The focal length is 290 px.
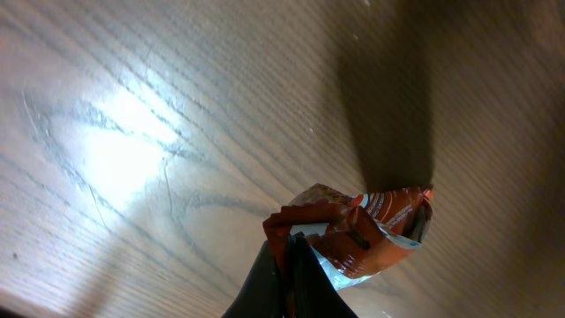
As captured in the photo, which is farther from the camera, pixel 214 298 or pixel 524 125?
pixel 214 298

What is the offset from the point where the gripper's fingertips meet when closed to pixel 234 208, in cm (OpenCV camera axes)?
(-3.1, 0.0, 10.2)

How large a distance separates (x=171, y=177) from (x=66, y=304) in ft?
0.468

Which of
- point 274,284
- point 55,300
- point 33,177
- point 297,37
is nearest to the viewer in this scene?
point 274,284

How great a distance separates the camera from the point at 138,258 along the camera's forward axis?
207 mm

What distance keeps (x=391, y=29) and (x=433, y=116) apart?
0.201 feet

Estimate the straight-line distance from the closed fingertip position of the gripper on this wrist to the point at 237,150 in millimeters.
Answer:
98

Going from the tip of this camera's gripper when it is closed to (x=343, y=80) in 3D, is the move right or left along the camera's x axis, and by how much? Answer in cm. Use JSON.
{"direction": "right", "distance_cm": 3.8}

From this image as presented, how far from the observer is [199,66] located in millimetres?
159

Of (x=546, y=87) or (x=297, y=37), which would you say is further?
(x=546, y=87)

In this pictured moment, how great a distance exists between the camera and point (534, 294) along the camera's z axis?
0.836ft

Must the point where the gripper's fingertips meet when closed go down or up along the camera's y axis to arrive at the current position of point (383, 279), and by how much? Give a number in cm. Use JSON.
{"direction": "down", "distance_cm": 6.5}

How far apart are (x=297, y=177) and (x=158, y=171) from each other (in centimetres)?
8.9

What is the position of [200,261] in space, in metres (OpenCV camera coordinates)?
(-0.059, 0.077, 0.212)

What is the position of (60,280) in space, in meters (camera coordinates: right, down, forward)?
(-0.162, 0.091, 0.210)

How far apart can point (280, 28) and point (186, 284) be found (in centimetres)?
19.4

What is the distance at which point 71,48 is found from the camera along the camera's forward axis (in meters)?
0.151

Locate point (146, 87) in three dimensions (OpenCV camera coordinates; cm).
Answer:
(-7.6, -4.0, 16.1)

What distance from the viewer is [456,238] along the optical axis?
0.728 ft

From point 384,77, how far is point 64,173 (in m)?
0.205

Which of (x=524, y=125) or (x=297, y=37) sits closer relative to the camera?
(x=297, y=37)

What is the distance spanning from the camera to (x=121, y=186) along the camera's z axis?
18.4 centimetres

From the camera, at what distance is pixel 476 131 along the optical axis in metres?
0.187

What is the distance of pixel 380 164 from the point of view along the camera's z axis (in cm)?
19.2

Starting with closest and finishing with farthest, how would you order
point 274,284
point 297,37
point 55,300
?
1. point 274,284
2. point 297,37
3. point 55,300

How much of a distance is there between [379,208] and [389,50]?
0.324 ft

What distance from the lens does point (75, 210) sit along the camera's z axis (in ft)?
0.619
